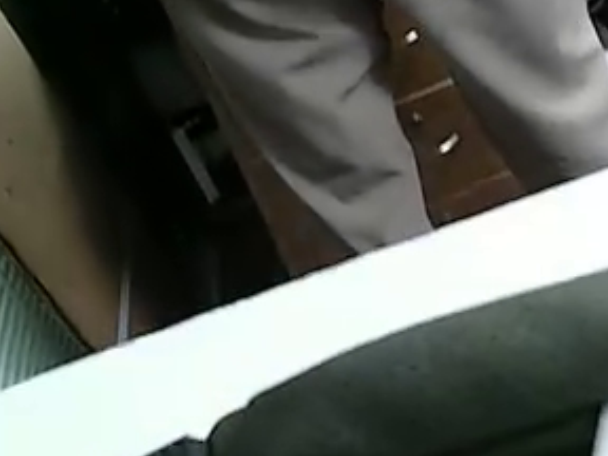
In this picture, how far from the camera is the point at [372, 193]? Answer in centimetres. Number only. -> 126.1
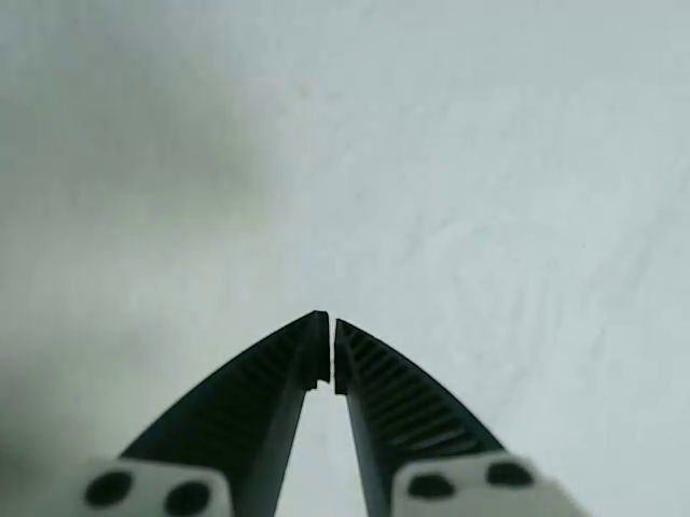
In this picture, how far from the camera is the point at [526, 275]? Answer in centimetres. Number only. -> 20.4
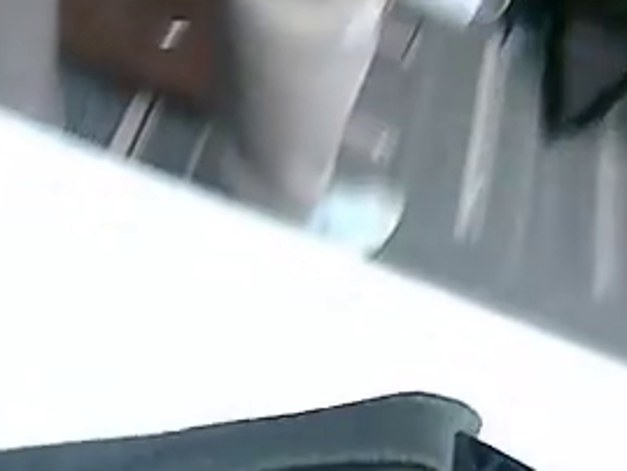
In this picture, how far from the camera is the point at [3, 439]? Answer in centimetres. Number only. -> 37.7
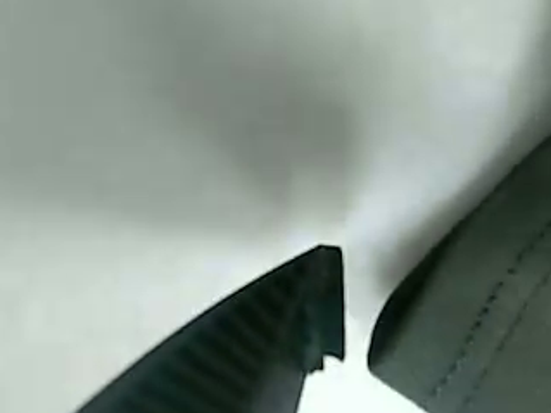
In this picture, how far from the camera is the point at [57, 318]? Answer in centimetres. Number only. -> 14.2
